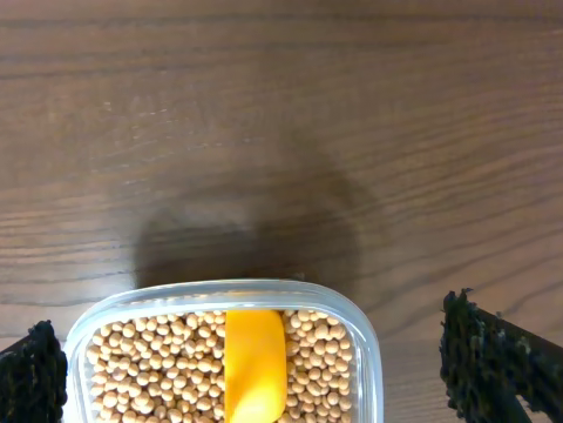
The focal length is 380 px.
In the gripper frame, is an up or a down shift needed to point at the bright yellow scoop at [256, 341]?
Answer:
Down
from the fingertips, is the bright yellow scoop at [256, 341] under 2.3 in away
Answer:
No
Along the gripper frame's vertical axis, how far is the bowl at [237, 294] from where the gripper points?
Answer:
Down by 1.7 in
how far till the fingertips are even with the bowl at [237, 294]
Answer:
3.1 in
